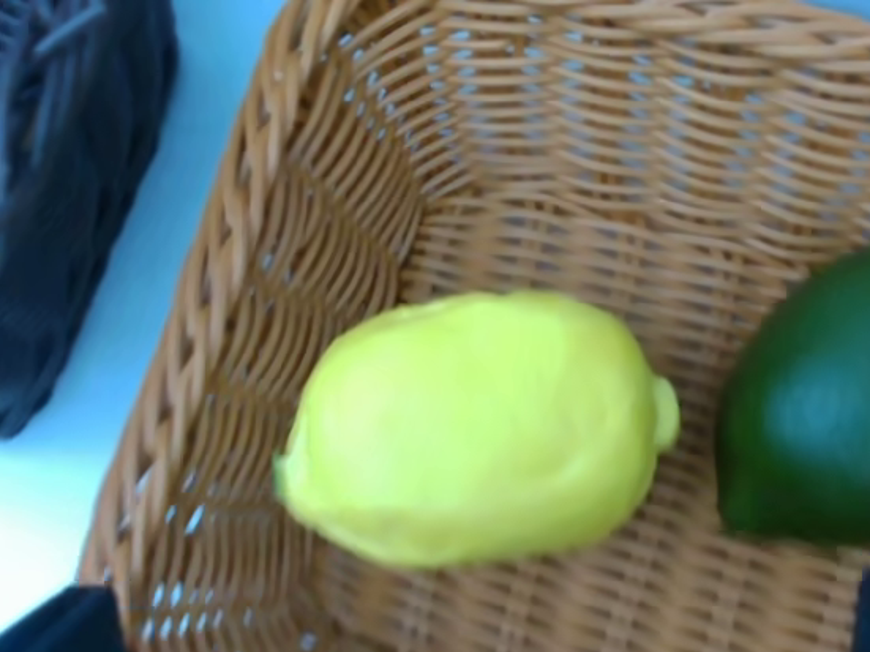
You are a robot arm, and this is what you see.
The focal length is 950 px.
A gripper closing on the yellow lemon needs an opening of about 5.4 centimetres.
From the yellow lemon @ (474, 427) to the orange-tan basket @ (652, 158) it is 9.7 centimetres.
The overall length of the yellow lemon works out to 8.1 centimetres.
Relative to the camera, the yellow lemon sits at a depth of 18.5 centimetres.
